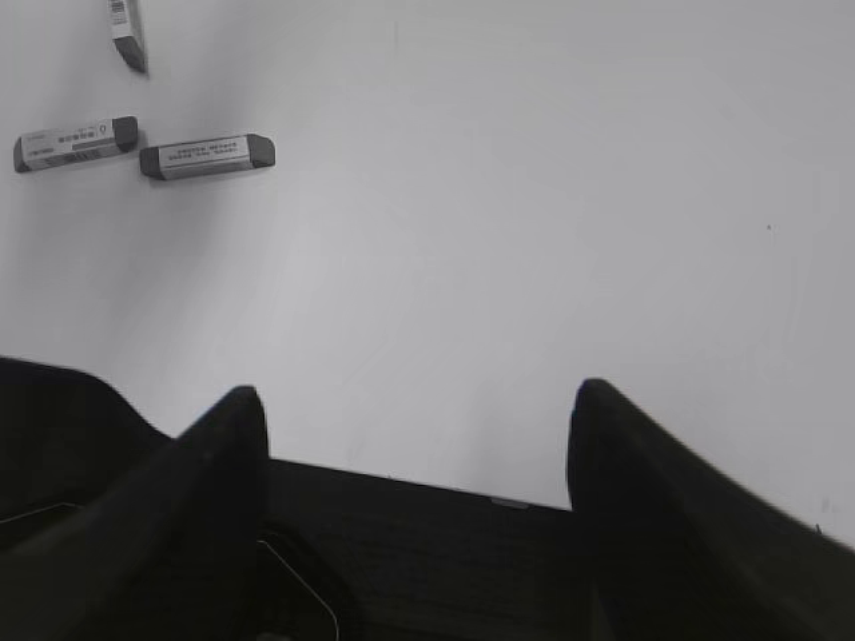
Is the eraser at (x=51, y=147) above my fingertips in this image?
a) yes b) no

a) yes

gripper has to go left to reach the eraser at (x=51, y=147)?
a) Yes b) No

a) Yes

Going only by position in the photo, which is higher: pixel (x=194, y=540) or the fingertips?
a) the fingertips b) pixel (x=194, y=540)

a) the fingertips

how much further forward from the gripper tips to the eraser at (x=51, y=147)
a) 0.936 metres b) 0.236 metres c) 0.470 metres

b) 0.236 metres

